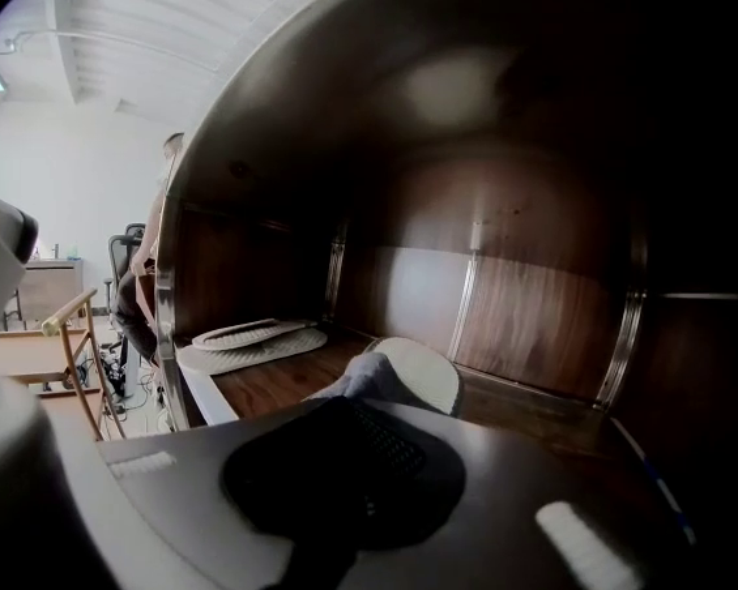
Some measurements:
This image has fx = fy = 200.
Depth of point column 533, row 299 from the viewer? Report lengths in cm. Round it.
32
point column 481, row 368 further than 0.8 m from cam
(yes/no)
no
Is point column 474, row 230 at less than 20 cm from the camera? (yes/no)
no
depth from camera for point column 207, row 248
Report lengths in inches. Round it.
11
